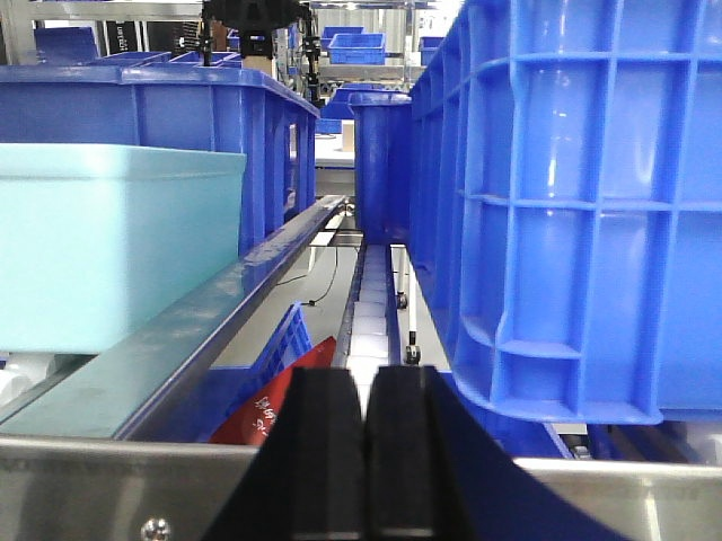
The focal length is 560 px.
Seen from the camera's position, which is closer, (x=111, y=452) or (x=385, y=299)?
(x=111, y=452)

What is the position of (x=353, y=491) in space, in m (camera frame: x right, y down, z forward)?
(-0.001, 0.032, 0.074)

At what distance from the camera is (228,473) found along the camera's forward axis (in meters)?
0.18

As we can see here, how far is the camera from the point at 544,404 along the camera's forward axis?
0.23 m

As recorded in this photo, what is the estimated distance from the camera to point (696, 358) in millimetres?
228

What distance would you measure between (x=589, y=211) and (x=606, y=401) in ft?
0.27

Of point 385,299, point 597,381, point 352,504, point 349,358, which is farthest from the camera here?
point 385,299

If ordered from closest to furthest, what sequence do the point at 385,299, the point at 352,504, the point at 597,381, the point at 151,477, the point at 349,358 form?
the point at 352,504
the point at 151,477
the point at 597,381
the point at 349,358
the point at 385,299

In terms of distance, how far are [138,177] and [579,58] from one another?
0.678ft

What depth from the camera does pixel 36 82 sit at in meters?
0.47

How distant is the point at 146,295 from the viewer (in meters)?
0.31

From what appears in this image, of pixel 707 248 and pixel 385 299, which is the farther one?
pixel 385 299

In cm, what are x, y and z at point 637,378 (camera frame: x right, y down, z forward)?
(11.2, 5.1, 22.7)

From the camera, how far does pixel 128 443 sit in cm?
18.3

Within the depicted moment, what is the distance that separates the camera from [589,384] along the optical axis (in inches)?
9.08

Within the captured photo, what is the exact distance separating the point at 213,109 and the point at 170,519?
14.59 inches

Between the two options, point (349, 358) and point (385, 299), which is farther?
point (385, 299)

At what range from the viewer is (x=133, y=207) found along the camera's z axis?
29.7 cm

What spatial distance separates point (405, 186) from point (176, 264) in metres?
0.38

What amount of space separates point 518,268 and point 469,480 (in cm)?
16.1

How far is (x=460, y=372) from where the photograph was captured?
26.4cm

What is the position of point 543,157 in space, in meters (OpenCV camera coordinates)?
(0.070, -0.036, 0.215)

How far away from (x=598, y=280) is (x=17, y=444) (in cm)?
21.7
